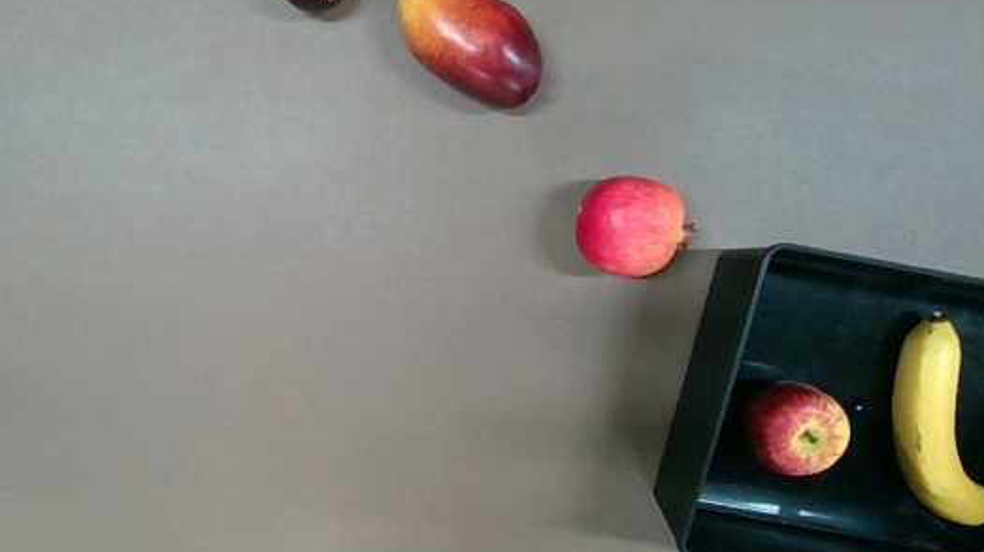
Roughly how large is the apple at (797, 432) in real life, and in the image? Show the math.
Physical span ≈ 7.2 cm
Opposite edges: (797, 385), (797, 477)
Apparent span = 477 - 385 = 92 px
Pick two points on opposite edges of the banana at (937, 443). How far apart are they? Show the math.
Physical span ≈ 16.5 cm
Opposite edges: (914, 329), (954, 522)
Apparent span = √((954 - 914)² + (522 - 329)²) = 197 px
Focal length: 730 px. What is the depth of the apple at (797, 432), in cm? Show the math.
Depth = focal length × physical span / apparent span = 730 × 7.2 / 92 = 57.1 cm
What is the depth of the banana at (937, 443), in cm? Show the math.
Depth = focal length × physical span / apparent span = 730 × 16.5 / 197 = 61.1 cm
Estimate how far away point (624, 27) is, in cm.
55.5
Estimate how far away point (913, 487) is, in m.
0.604
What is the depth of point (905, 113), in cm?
56.2
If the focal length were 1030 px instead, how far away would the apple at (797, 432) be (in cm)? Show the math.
Depth = focal length × physical span / apparent span = 1030 × 7.2 / 92 = 80.6 cm
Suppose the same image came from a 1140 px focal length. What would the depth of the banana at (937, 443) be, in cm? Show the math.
Depth = focal length × physical span / apparent span = 1140 × 16.5 / 197 = 95.5 cm
